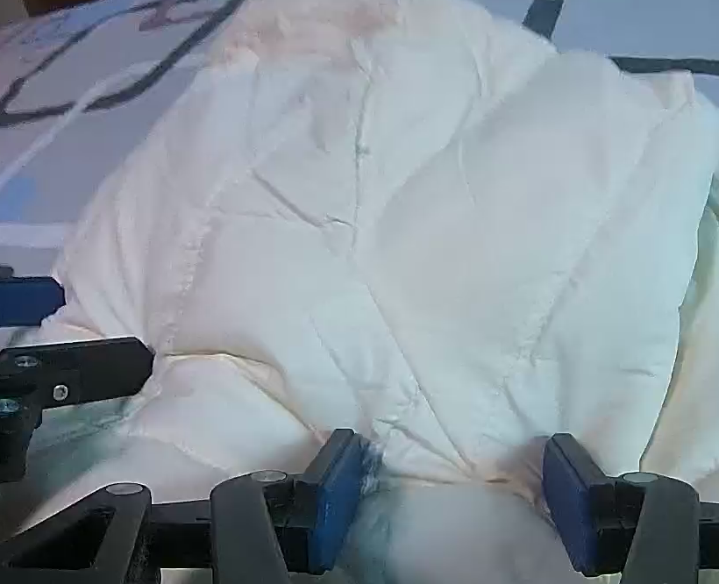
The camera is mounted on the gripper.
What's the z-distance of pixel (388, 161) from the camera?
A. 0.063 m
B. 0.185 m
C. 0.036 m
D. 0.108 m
B.
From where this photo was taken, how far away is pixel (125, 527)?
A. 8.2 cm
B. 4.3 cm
A.
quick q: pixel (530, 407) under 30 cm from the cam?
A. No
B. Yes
B.
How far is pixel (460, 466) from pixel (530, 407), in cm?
2.3 cm.
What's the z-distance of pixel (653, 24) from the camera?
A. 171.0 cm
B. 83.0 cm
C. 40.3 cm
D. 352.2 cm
C.
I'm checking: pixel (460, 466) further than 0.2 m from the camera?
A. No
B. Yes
A.
